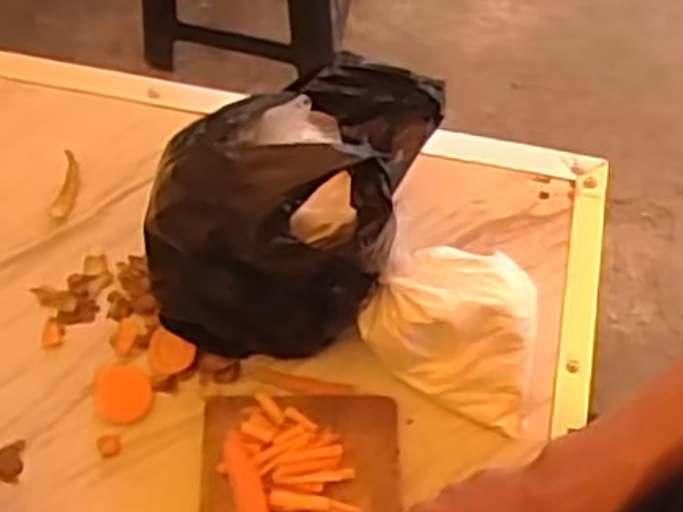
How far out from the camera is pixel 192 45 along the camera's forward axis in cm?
159.7

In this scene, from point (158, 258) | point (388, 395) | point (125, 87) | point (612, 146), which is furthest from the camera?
point (612, 146)

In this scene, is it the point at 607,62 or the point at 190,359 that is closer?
the point at 190,359

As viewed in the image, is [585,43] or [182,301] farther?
[585,43]

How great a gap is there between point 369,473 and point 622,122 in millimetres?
1155

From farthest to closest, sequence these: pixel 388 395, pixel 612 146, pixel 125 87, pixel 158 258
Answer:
pixel 612 146 > pixel 125 87 > pixel 388 395 > pixel 158 258

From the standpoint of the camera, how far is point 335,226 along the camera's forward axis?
0.636 m

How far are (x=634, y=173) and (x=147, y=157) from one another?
1.057 meters

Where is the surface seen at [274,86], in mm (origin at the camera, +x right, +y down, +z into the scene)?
(-117, -295, 1682)

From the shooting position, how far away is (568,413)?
68.8 cm

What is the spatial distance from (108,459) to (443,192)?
1.037 feet

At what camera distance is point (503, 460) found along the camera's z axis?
2.211 feet

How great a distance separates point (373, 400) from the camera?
2.213 feet

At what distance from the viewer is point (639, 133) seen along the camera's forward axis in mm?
1633

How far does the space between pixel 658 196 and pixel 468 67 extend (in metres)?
0.393

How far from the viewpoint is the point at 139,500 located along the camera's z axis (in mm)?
657

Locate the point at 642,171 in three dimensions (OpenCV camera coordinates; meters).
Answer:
(0.504, -0.141, 1.601)

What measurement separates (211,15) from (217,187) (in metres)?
1.263

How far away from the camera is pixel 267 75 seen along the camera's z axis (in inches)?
65.01

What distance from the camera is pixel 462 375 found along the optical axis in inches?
26.41

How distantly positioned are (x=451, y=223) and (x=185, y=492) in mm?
279

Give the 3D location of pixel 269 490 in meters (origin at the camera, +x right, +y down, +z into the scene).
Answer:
(-0.047, 0.154, 0.635)
